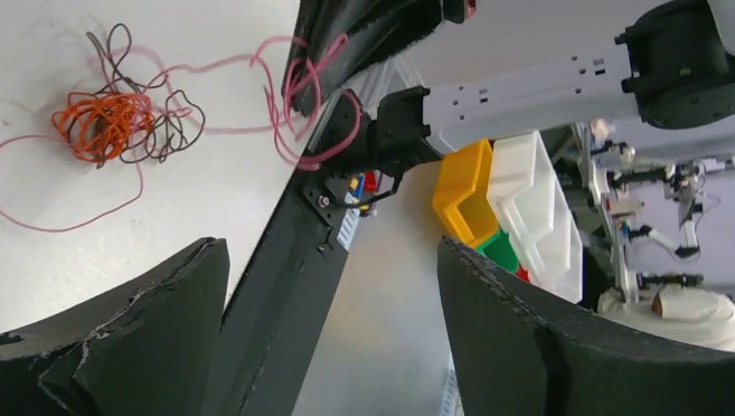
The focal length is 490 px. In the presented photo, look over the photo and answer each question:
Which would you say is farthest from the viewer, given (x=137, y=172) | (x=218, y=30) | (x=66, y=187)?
(x=218, y=30)

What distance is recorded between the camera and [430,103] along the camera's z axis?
1.705 ft

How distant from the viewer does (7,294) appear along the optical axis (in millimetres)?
294

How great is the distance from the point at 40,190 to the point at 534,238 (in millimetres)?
770

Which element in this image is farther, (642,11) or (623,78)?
(642,11)

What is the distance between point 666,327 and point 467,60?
7.956 feet

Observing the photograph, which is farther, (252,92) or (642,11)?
(642,11)

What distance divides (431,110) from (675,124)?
21.8 centimetres

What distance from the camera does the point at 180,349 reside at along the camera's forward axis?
0.104 metres

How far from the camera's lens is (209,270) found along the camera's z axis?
0.125m

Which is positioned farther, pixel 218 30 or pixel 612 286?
pixel 612 286

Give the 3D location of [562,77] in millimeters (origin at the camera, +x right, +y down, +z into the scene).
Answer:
(180, -122, 458)

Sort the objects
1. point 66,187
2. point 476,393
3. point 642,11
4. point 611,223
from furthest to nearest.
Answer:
point 611,223 → point 642,11 → point 66,187 → point 476,393

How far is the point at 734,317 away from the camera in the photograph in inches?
99.44

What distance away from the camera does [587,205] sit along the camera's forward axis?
2.419m

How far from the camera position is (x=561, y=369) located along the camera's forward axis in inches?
2.76

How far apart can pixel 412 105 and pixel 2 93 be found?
0.375 m

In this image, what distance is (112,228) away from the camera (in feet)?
1.178

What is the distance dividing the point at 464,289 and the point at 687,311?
2977 millimetres

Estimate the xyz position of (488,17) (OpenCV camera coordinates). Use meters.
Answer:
(0.191, -0.305, 0.775)

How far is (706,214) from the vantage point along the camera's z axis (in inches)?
134.75

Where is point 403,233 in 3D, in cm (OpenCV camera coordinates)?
(5.3, 3.8, 76.2)

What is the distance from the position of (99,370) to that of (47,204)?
0.312m
